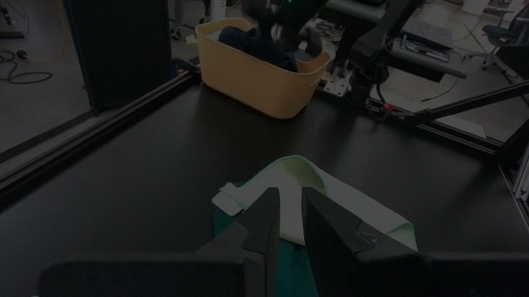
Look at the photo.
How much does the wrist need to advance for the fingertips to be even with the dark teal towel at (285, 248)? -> ~13.3 cm
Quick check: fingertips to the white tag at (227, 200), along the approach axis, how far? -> ~20.5 cm
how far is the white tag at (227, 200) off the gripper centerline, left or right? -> 6.1 cm left
